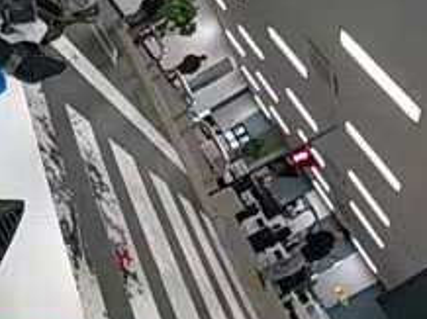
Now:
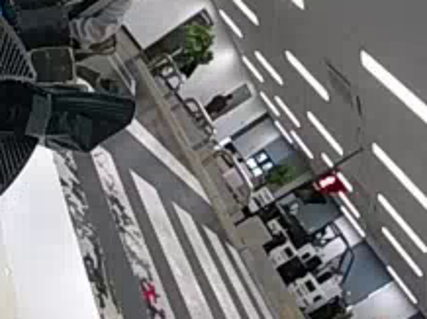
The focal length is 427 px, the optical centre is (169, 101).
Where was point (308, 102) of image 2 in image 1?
[287, 79]
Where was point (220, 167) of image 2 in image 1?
[198, 138]
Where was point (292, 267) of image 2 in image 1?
[263, 236]
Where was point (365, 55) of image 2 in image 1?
[344, 35]
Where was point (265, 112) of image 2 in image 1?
[245, 86]
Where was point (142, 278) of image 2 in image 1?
[116, 243]
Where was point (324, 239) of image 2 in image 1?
[294, 211]
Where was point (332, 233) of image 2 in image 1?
[302, 206]
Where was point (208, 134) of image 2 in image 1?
[188, 105]
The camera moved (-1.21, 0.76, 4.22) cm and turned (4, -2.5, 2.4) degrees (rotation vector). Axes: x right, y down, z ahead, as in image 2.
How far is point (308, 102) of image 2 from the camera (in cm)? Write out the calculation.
In image 1: (287, 79)
Lens distortion: small
Corrected for the turn = (287, 79) rotated by (-4, 2.5, -2.4) degrees = (307, 103)
Disparity in x = 307 - 308 = -1 px, too small to triangulate
Estimated depth ≈ 739.0 cm
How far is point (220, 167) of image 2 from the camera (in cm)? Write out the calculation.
In image 1: (198, 138)
Lens distortion: small
Corrected for the turn = (198, 138) rotated by (-4, 2.5, -2.4) degrees = (219, 167)
Disparity in x = 219 - 220 = -1 px, too small to triangulate
Estimated depth ≈ 748.4 cm
